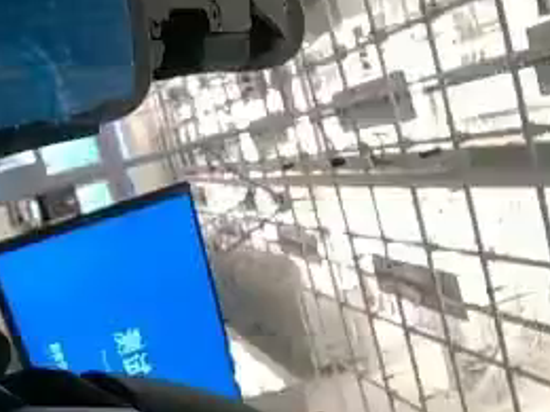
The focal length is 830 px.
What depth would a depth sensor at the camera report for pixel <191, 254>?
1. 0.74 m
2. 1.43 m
2.

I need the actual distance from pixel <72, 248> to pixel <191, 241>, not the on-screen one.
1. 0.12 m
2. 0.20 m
2.

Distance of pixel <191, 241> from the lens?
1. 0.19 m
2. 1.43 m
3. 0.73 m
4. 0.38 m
2.

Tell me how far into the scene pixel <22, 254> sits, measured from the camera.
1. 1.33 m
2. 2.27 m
1.

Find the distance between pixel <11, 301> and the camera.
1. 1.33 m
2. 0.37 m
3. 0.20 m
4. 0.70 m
1.

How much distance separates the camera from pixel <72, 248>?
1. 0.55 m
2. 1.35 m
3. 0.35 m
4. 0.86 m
2.

